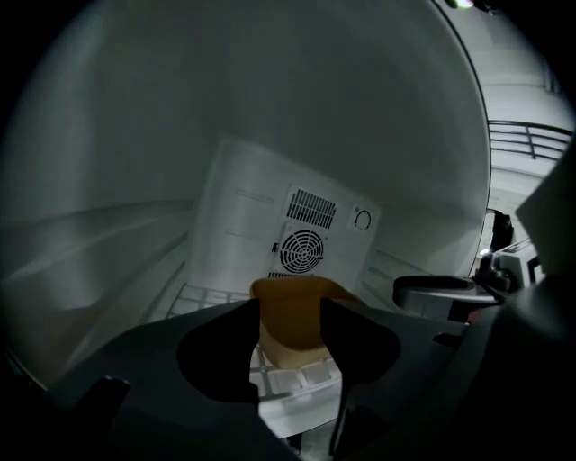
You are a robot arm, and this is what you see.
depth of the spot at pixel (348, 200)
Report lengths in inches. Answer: Roughly 9.6 inches from the viewpoint.
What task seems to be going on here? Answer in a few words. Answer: Moving a container in a fridge-like compartment
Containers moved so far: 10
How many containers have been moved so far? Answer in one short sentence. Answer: 10 containers have been moved so far.
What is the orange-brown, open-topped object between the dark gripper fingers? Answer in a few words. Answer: A plastic container or bin
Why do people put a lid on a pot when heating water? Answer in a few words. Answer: To heat it faster
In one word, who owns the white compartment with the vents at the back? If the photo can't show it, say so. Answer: Unknown
